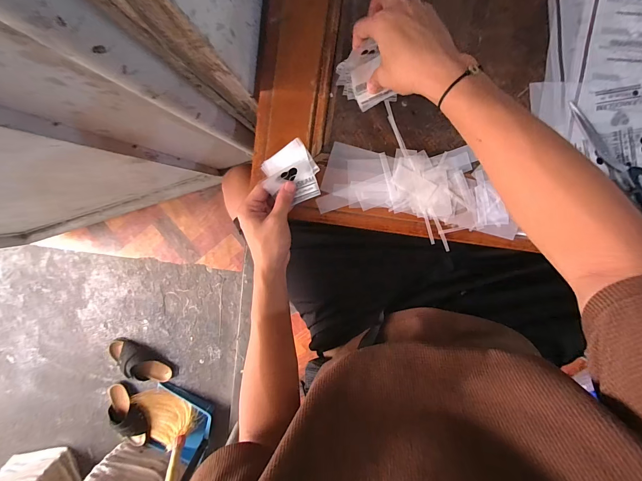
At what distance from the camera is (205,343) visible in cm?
114.3

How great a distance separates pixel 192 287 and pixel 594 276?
1135 mm

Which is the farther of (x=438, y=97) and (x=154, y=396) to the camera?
(x=154, y=396)

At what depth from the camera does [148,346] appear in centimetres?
114.2

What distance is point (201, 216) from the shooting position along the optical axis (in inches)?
42.44

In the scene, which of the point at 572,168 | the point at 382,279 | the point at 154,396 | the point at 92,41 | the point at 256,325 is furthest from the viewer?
the point at 154,396

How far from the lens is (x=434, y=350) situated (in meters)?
0.340

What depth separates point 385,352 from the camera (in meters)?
0.345

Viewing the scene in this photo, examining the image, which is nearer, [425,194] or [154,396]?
[425,194]

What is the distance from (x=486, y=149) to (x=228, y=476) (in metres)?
0.421

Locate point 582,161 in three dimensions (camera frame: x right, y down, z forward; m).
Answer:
(0.229, -0.069, 0.262)

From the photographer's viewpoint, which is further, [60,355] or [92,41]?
[60,355]

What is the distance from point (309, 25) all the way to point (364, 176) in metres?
0.218

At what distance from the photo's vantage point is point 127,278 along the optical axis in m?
1.131

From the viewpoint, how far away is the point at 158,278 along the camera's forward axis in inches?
44.78

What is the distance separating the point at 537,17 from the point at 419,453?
56.1 centimetres

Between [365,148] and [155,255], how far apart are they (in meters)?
0.986

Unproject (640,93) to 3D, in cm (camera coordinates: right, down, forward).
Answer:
(42.4, -19.5, 39.7)

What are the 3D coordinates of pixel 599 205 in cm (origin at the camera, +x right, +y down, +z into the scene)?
(23.3, -2.9, 25.1)

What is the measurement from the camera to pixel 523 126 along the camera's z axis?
0.899 ft

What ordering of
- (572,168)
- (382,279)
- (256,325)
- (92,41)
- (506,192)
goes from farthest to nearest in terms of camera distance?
(382,279), (256,325), (506,192), (572,168), (92,41)

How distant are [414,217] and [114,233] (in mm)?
1126

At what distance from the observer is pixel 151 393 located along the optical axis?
1.177 metres
